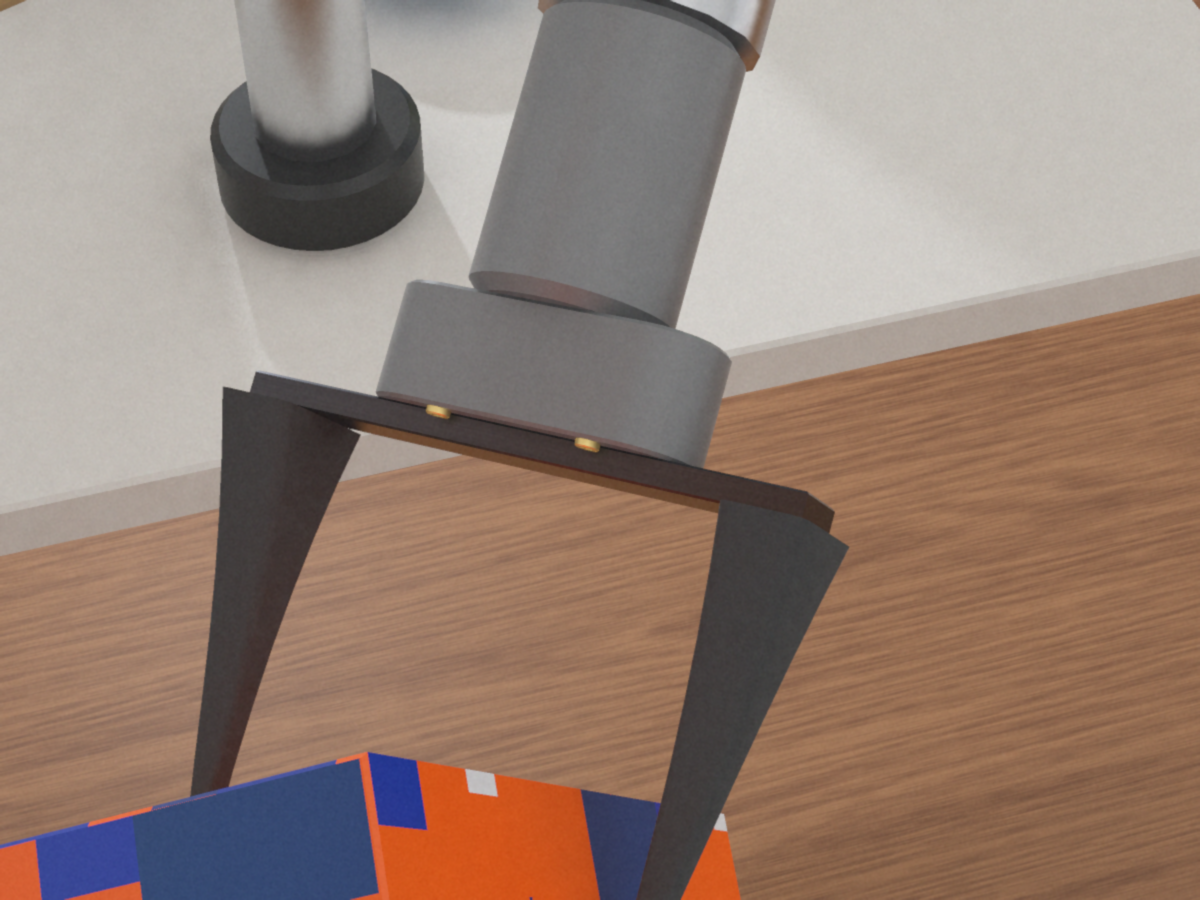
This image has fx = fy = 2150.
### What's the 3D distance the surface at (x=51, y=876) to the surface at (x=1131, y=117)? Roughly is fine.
about 0.66 m

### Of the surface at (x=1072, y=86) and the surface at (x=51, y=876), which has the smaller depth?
the surface at (x=51, y=876)

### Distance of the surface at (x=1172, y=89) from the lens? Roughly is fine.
about 0.91 m

